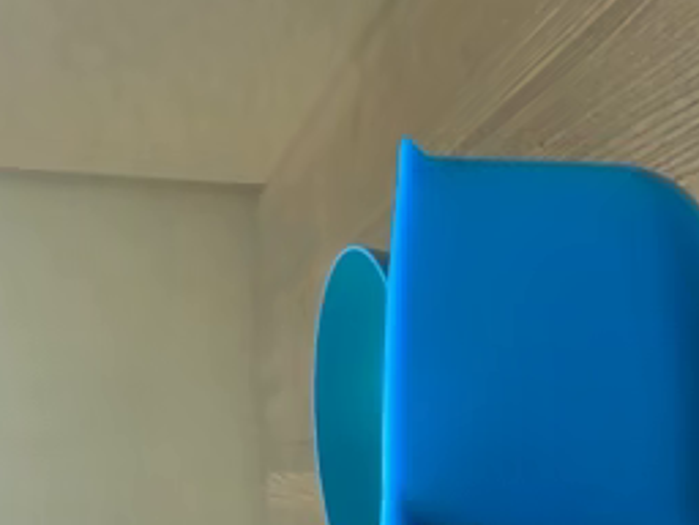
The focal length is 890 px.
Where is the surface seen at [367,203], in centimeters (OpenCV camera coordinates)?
(1.6, -4.9, 74.2)

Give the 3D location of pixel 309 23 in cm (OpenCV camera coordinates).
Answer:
(-3.1, -19.9, 74.2)

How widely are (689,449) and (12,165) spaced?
3.436 feet

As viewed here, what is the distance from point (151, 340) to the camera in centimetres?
113.6

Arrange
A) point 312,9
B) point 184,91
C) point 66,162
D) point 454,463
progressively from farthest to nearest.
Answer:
1. point 66,162
2. point 184,91
3. point 312,9
4. point 454,463

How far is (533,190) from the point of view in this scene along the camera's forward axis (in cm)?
11.5

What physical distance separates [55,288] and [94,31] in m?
0.448

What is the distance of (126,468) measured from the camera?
1.107 metres

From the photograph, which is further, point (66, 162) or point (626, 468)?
point (66, 162)

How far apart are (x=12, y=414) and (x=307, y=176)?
1.516 ft

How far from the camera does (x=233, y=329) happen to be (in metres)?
1.176

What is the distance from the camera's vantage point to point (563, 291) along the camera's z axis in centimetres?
10.4

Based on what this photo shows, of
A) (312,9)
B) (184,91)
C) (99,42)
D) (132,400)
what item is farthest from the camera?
(132,400)

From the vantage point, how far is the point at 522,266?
10.6 cm

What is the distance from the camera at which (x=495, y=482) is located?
0.318 ft

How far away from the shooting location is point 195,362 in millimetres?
1154

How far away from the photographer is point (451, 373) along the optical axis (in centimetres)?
10.0

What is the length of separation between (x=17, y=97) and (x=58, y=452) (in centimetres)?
44.5

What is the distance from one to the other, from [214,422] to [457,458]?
3.569 feet

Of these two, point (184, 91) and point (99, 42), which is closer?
point (99, 42)

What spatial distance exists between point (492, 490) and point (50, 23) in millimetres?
712

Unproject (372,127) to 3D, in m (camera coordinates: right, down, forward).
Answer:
(0.021, -0.112, 0.737)

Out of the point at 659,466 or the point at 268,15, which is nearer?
the point at 659,466
